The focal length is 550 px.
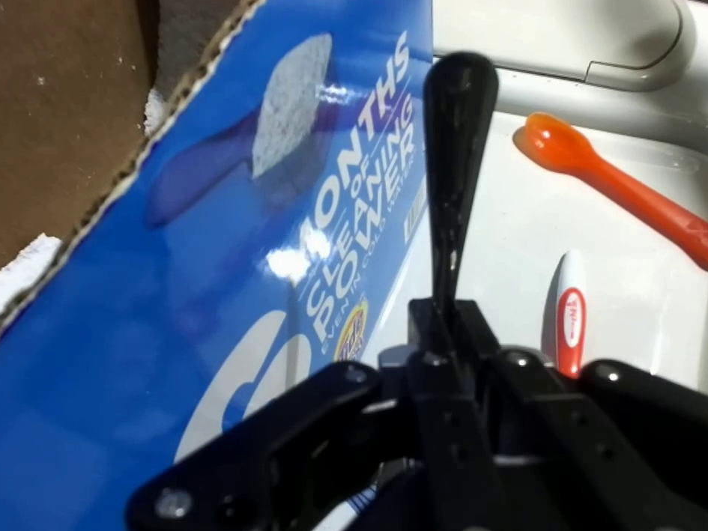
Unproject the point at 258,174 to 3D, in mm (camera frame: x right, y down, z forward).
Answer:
(-27, -26, 154)

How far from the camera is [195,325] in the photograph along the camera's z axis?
0.486 feet

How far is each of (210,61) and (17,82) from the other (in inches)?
6.99

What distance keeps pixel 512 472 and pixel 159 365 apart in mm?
89

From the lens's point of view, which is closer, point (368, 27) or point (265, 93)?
point (265, 93)

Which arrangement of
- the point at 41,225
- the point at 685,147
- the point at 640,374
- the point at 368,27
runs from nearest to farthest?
the point at 640,374
the point at 368,27
the point at 41,225
the point at 685,147

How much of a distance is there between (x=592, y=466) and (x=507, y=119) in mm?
374

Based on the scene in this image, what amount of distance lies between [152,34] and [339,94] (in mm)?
176

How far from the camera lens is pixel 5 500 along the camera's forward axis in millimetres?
105

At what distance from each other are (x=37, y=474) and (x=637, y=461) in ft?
0.369

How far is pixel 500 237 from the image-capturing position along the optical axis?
37.3 centimetres

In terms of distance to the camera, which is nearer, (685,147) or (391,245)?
(391,245)

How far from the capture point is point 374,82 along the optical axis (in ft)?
0.716

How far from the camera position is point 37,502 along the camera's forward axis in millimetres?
113

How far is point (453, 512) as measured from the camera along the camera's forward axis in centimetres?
7.4

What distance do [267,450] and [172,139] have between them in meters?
0.067

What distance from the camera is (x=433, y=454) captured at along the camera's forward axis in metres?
0.089

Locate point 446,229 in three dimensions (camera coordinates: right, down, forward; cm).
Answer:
(2.6, -1.0, 15.5)

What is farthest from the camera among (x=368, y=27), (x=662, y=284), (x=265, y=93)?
(x=662, y=284)

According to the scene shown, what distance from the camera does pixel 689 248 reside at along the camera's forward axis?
0.350 metres

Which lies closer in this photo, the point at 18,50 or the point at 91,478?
the point at 91,478

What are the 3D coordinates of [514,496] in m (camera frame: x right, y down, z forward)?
(0.025, 0.037, 0.087)

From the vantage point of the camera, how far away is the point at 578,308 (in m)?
0.325
